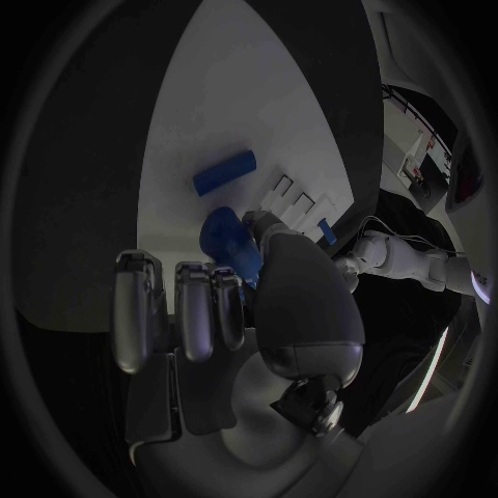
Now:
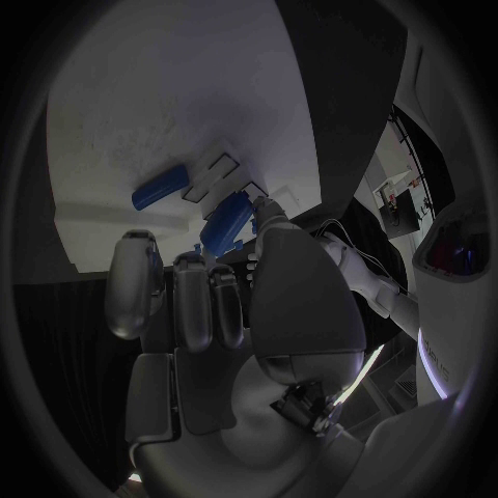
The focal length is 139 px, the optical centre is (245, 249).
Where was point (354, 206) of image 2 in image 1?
[383, 197]
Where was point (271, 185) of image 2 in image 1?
[315, 194]
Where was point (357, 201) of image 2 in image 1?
[385, 191]
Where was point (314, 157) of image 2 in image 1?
[340, 160]
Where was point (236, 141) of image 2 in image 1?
[286, 165]
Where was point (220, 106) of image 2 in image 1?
[275, 141]
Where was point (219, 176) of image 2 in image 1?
[279, 195]
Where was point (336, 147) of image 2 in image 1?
[353, 145]
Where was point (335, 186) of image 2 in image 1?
[362, 180]
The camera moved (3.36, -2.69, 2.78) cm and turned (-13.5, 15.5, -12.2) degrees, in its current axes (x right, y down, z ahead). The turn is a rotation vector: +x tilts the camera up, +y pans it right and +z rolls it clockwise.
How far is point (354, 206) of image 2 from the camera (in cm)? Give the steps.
In image 1: (383, 197)
Lens distortion: too large to triangulate
Depth by eye ≈ 101.6 cm
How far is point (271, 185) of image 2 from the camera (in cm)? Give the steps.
In image 1: (315, 194)
Lens distortion: too large to triangulate
Depth by eye ≈ 16.9 cm
